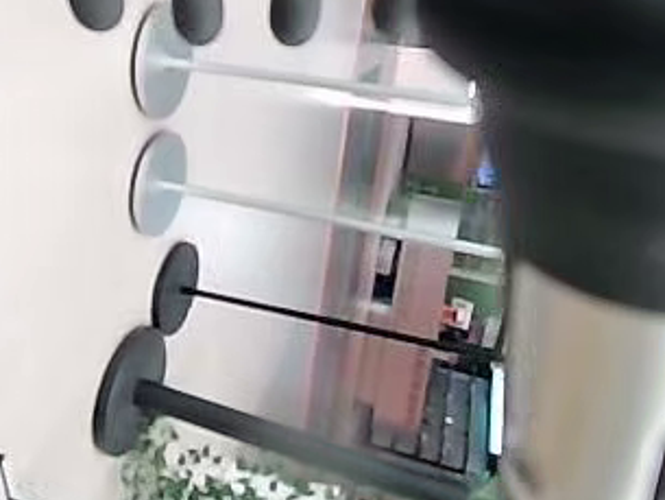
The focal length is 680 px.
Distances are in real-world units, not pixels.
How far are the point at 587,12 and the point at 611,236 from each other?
24 millimetres

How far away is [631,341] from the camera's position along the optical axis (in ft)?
0.271

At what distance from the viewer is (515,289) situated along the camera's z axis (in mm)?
93

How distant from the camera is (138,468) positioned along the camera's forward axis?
178.5 cm

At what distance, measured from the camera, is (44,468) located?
4.594ft

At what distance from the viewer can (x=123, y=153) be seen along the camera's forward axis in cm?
148.7

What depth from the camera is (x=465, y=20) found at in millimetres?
74

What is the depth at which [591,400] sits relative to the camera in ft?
0.295

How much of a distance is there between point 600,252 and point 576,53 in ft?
0.075

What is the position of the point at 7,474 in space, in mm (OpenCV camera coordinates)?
(-583, 402, 1184)

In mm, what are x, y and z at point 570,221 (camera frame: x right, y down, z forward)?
(26, -3, 78)

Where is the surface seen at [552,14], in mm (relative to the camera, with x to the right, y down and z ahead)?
(21, -23, 67)

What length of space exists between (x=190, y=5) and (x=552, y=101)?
129 millimetres

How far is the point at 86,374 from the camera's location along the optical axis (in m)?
1.505

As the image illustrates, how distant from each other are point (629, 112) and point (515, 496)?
0.226ft

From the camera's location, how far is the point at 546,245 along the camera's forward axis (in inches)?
3.27
